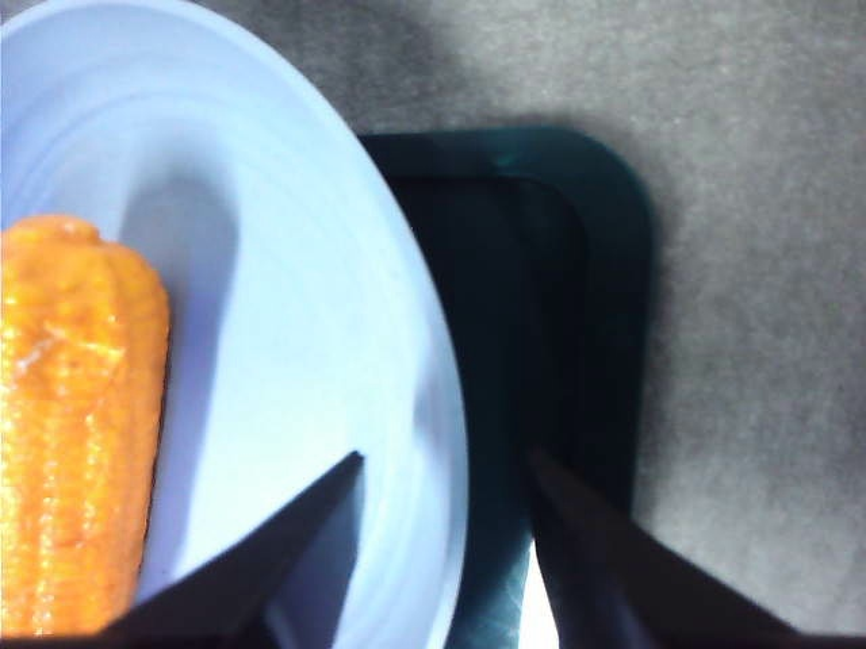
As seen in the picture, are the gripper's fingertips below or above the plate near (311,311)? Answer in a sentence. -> The gripper's fingertips appear below the plate near (311,311) in the picture.
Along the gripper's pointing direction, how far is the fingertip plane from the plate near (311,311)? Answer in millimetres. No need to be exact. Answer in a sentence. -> Measured along the approach axis, the fingertips are short of the plate near (311,311) by 40 millimetres.
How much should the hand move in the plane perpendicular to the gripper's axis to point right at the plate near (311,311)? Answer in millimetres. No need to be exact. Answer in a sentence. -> To face the plate near (311,311) head-on, the hand should translate 34 millimetres to the left and 19 millimetres up.
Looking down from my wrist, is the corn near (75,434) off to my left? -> yes
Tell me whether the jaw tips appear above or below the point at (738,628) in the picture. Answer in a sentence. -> The jaw tips appear above the point at (738,628) in the picture.
